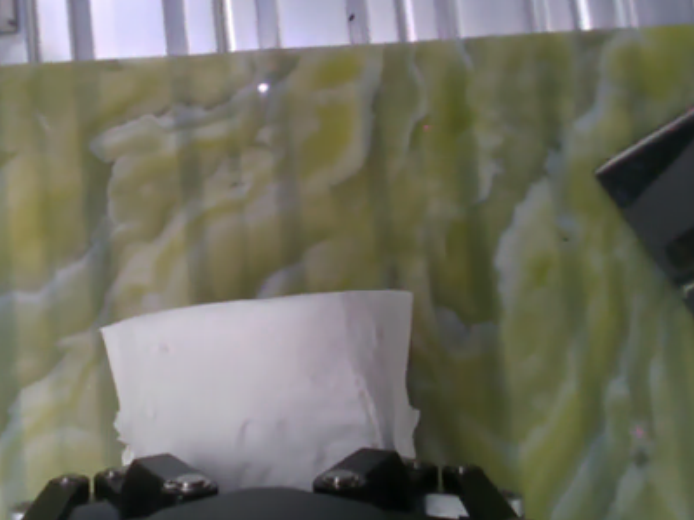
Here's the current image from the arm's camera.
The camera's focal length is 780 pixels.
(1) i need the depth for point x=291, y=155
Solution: The camera is 33.1cm from point x=291, y=155.
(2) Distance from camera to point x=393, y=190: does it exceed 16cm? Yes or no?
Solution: yes
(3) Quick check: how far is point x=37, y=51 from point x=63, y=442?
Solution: roughly 16.1cm
